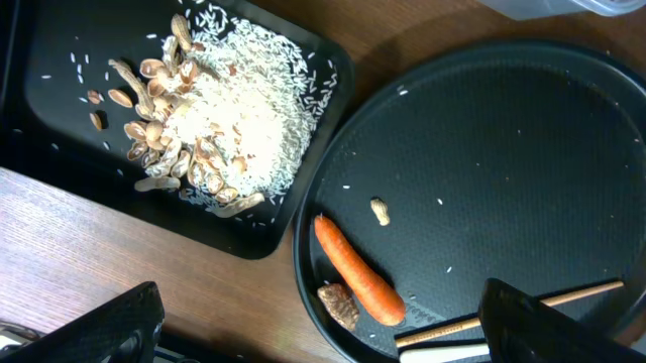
Depth to the black rectangular tray at x=61, y=61, please. Roughly is fine.
26 cm from the camera.

Tell me the distance between the camera and the carrot at x=359, y=272. Roughly is fine.
Its depth is about 31 cm.

Give me the range from the camera to the surface at x=507, y=249. Roughly is fine.
Looks like 32 cm.

From the camera, how far is the surface at x=18, y=80? Roughly is fine.
26 cm from the camera.

Depth-wise, which is further back, the surface at x=386, y=296 or the surface at x=537, y=348?
The surface at x=386, y=296 is farther.

Camera-to-surface at x=177, y=331 range? Roughly is fine.
Depth: 35 cm.

